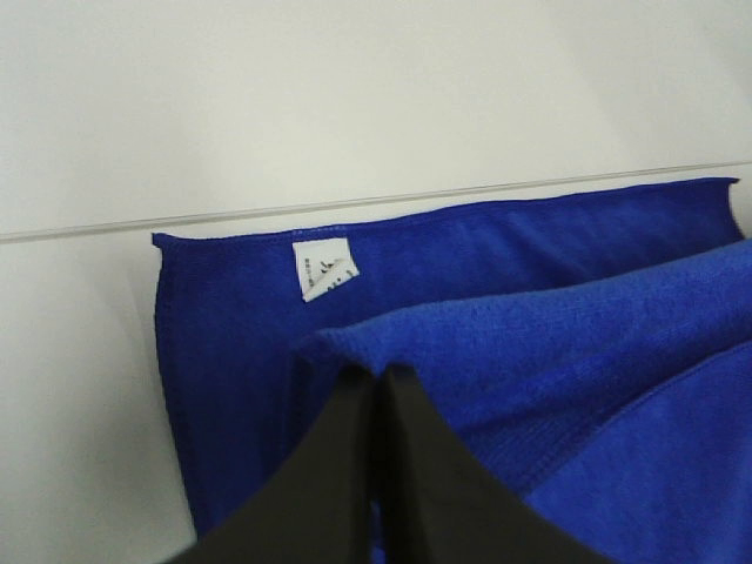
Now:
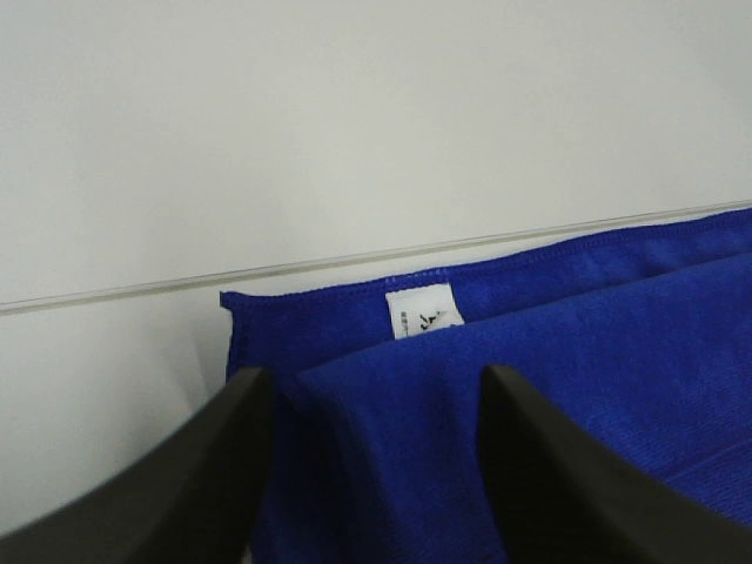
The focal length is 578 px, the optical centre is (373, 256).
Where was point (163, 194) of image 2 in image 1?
[93, 148]
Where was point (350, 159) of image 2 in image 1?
[263, 124]
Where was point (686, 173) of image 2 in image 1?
[548, 150]
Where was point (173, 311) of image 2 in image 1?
[102, 251]
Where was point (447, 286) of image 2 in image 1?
[344, 239]
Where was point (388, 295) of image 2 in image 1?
[294, 244]
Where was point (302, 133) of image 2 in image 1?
[220, 99]
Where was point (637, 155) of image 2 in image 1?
[509, 133]
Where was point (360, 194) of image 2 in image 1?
[270, 156]
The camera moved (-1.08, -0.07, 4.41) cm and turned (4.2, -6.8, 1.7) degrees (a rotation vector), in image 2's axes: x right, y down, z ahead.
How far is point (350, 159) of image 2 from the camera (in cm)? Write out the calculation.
Same point in image 1: (263, 124)
Lens distortion: small
Without the rotation = (263, 124) rotated by (-4.2, 6.8, -1.7) degrees = (331, 172)
Disparity in x = 331 - 350 = -19 px
Pixels from centre = 331 - 373 = -42 px
Depth = (focal length · move right - pixels from centre · move ahead) / disparity = (578 · (-1.08) - (-42) · 4.41) / (-19) = (-624.24 - (-185.22)) / (-19) = -439.02 / (-19) = 23.1 cm
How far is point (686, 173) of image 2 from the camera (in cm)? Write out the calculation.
Same point in image 1: (548, 150)
Lens distortion: small
Without the rotation = (548, 150) rotated by (-4.2, 6.8, -1.7) degrees = (621, 183)
Disparity in x = 621 - 686 = -65 px
Pixels from centre = 621 - 373 = 248 px
Depth = (focal length · move right - pixels from centre · move ahead) / disparity = (578 · (-1.08) - 248 · 4.41) / (-65) = (-624.24 - 1093.68) / (-65) = -1717.92 / (-65) = 26.4 cm
